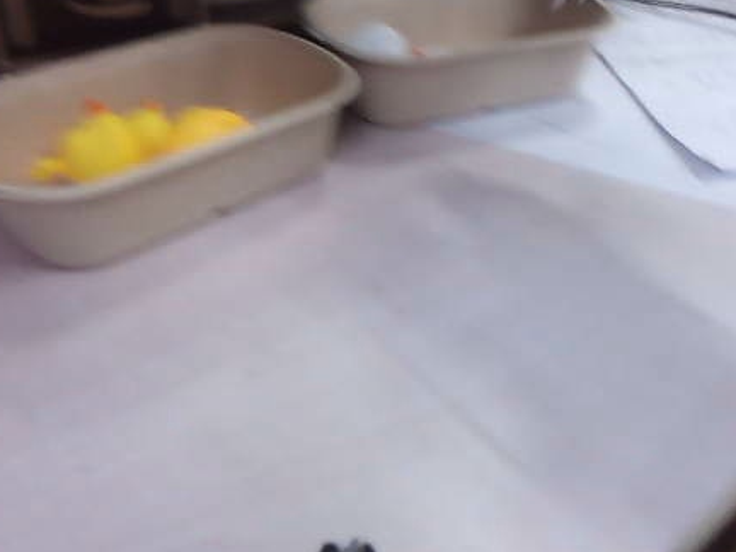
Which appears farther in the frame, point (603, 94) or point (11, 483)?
point (603, 94)

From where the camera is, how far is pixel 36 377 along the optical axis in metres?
0.288

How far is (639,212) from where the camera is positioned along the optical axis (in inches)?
14.83

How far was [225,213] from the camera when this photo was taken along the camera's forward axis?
36.9cm

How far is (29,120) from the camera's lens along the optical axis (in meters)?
0.370

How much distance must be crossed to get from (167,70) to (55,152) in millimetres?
72

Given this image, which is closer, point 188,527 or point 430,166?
point 188,527

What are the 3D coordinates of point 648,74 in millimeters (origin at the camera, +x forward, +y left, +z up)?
(508, -189, 136)

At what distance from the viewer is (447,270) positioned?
33.8 centimetres

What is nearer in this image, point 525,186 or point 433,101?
point 525,186

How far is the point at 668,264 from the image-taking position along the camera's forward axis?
0.344m

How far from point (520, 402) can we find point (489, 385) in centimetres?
1.3

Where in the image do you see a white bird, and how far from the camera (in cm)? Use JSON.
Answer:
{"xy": [379, 40], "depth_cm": 44.7}

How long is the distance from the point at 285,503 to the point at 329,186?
0.185 metres

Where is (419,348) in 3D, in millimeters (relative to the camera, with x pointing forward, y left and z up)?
(299, -20, -28)

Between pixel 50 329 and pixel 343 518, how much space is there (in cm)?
14.2

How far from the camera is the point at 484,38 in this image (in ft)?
1.709

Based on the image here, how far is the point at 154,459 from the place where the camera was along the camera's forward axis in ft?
0.852
